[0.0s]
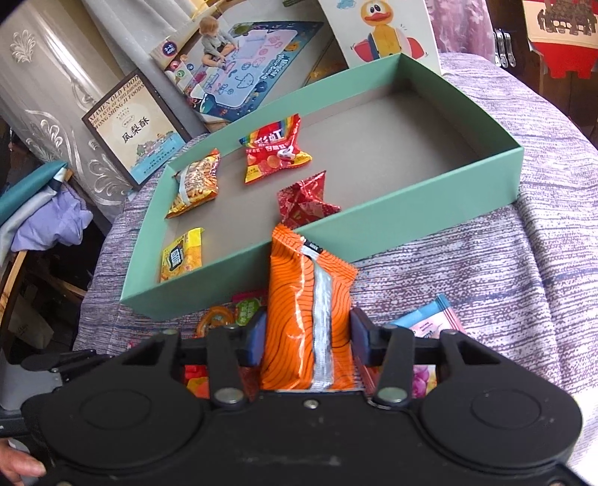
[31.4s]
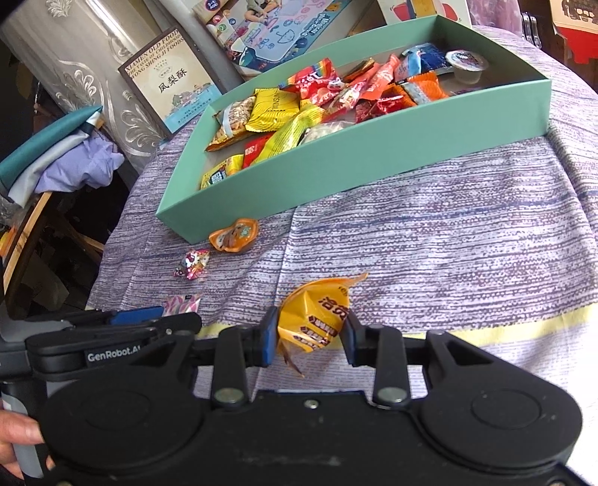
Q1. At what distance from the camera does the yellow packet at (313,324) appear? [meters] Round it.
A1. Seen from the camera, the yellow packet at (313,324) lies at a depth of 0.13 meters.

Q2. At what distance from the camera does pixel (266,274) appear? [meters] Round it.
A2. Pixel (266,274) appears at a camera distance of 0.21 meters.

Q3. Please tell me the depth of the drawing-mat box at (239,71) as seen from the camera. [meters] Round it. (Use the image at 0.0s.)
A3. The drawing-mat box at (239,71) is at a depth of 0.41 meters.

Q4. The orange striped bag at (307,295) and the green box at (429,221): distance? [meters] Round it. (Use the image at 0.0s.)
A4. As the crow flies, the orange striped bag at (307,295) to the green box at (429,221) is 0.12 meters.

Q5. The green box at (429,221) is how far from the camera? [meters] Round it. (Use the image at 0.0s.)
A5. The green box at (429,221) has a depth from the camera of 0.19 meters.

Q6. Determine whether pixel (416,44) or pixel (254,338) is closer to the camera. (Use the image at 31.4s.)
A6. Between pixel (254,338) and pixel (416,44), the nearer to the camera turns out to be pixel (254,338).

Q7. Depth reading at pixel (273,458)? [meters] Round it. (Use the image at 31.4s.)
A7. Measured from the camera, pixel (273,458) is 0.04 meters away.

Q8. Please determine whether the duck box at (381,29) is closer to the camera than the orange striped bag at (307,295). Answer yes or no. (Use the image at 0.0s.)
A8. No

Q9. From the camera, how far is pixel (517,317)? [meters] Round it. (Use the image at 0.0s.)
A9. The camera is separated from pixel (517,317) by 0.14 meters.

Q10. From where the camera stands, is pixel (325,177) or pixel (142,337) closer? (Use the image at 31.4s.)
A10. Comparing how far pixel (325,177) and pixel (142,337) are from the camera, the nearer is pixel (142,337).

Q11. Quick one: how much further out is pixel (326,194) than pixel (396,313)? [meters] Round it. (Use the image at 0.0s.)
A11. Pixel (326,194) is more remote from the camera than pixel (396,313) by 0.09 meters.

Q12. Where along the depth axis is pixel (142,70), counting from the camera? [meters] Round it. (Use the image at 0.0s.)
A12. The camera is separated from pixel (142,70) by 0.39 meters.

